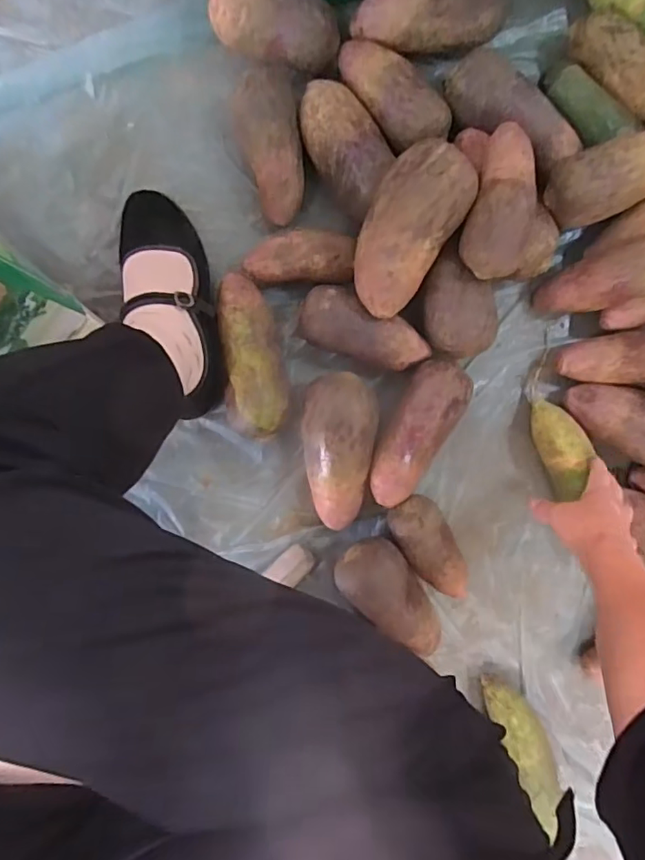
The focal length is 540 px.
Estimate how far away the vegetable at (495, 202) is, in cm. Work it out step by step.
Edges: (521, 128), (480, 280)
Physical span ≈ 15.6 cm
Span in the image = sqrt((521 - 480)^2 + (280 - 128)^2) = 157 px
Distance from the camera = focal length * physical span / span in the image = 540 * 15.6 / 157 = 53.7 cm
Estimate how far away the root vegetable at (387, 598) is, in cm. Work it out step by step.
Edges: (346, 550), (439, 643)
Physical span ≈ 14.9 cm
Span in the image = sqrt((439 - 346)^2 + (643 - 550)^2) = 132 px
Distance from the camera = focal length * physical span / span in the image = 540 * 14.9 / 132 = 61.0 cm
